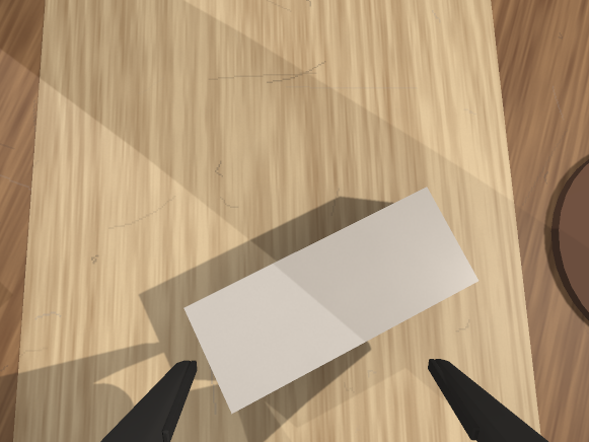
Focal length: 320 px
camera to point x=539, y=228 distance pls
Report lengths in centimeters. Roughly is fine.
15 centimeters
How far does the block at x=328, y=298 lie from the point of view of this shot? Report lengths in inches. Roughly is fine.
4 inches
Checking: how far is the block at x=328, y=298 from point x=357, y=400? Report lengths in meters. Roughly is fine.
0.06 meters
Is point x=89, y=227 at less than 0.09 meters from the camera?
nope
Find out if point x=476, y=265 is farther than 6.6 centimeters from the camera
yep
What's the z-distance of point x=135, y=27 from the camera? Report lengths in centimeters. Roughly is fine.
15 centimeters
